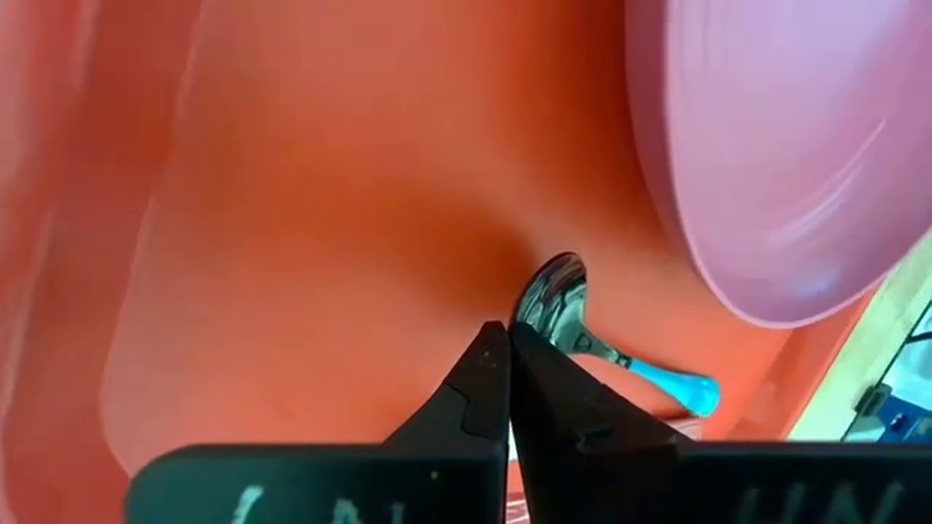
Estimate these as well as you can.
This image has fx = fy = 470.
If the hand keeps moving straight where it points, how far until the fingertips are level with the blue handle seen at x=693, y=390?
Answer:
9.4 cm
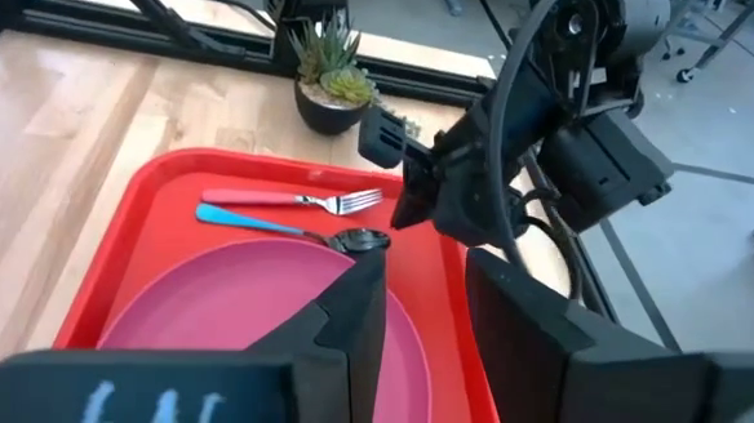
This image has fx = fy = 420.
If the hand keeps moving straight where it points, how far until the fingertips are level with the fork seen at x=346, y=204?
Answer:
34.4 cm
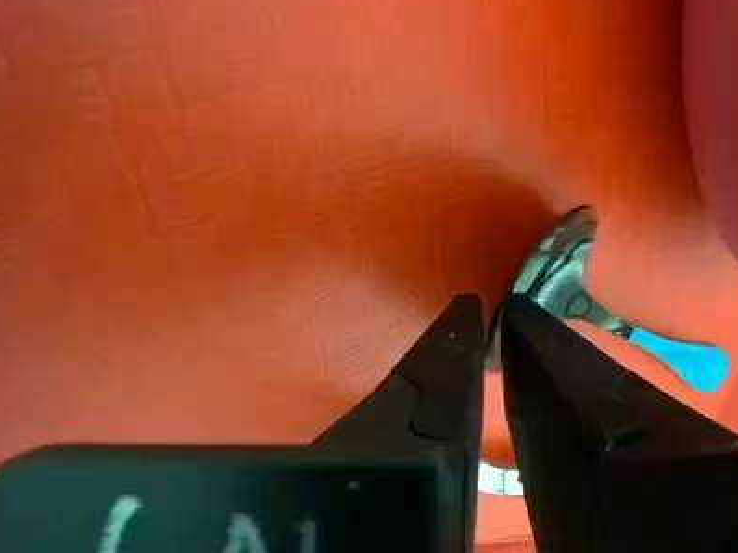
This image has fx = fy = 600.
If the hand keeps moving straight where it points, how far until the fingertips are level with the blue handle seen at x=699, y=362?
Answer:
10.4 cm
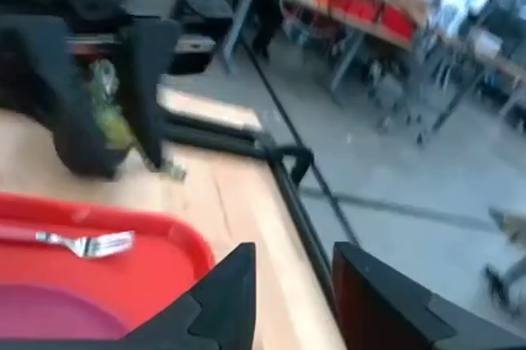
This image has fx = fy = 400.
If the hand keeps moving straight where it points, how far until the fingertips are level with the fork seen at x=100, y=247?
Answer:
28.1 cm
